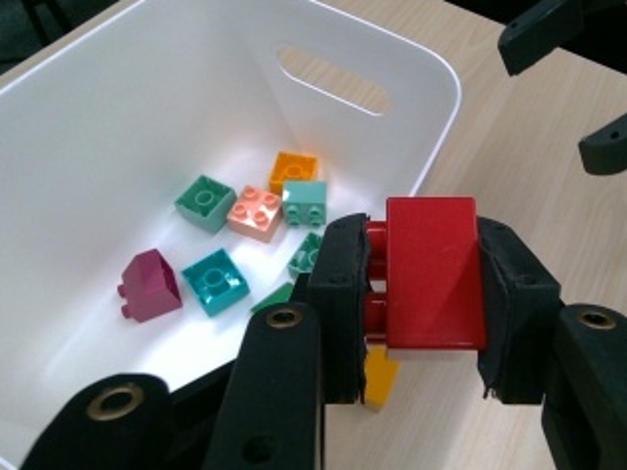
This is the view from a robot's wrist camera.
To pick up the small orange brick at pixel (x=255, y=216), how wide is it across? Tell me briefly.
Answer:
The breadth of the small orange brick at pixel (x=255, y=216) is about 1.3 in.
